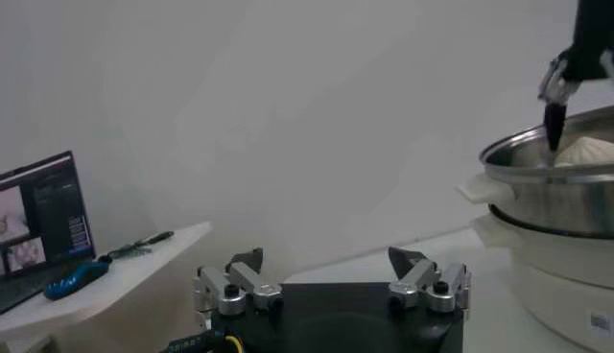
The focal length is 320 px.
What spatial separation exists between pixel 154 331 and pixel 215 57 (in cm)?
79.2

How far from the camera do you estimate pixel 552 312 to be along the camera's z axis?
360 millimetres

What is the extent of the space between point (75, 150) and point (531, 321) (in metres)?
1.053

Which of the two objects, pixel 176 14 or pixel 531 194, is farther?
pixel 176 14

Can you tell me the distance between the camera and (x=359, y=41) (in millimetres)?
691

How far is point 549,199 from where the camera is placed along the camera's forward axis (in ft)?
1.028

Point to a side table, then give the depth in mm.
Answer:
(116, 272), 522 mm

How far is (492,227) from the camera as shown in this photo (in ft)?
1.294

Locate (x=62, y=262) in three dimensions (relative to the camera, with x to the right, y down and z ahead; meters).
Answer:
(-0.550, 0.184, 0.693)

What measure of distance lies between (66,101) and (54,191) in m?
0.267

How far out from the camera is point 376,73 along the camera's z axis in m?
0.697

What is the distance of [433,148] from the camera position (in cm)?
70.9

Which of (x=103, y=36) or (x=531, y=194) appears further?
(x=103, y=36)

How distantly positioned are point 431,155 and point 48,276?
2.866ft

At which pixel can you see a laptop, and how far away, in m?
(38, 224), 0.710 m

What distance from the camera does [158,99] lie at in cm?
77.9

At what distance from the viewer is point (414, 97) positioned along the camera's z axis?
2.283 feet

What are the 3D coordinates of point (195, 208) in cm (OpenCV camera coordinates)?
(-29.9, 7.6, 81.9)

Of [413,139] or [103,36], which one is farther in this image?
[103,36]
